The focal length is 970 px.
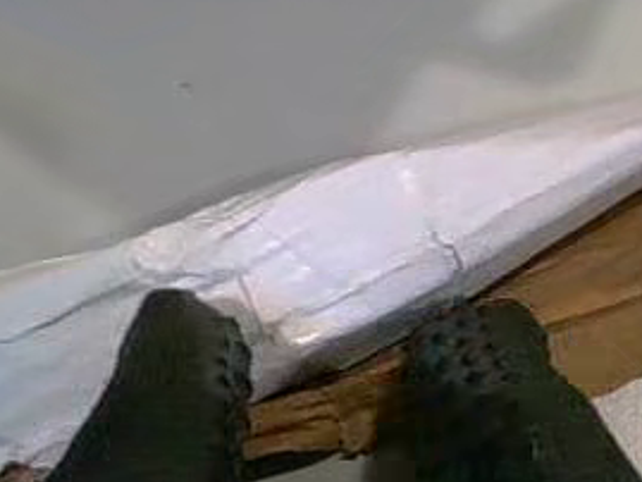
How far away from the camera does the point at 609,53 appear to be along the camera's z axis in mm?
138

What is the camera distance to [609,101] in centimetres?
12.8

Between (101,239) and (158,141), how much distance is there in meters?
0.02

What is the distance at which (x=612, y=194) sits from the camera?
0.12 metres

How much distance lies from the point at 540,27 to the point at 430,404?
0.225ft

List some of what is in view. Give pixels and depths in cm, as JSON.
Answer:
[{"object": "crumpled white-and-brown paper scrap", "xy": [313, 282], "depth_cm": 10.8}]

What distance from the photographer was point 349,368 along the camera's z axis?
0.11 meters

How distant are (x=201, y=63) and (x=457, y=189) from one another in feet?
0.16

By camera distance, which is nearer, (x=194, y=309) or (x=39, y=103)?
(x=194, y=309)

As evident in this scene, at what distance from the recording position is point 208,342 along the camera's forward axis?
0.309 ft

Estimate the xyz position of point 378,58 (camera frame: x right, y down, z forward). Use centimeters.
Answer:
(0.8, -2.6, 14.1)

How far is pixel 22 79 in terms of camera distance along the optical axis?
146 millimetres

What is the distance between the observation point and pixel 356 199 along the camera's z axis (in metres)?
0.11

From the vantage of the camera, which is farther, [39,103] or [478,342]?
[39,103]

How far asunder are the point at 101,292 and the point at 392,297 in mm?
33

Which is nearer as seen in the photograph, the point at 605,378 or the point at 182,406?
the point at 182,406

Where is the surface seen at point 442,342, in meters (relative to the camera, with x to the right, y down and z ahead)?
(0.012, 0.010, 0.101)

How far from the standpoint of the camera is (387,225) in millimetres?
111
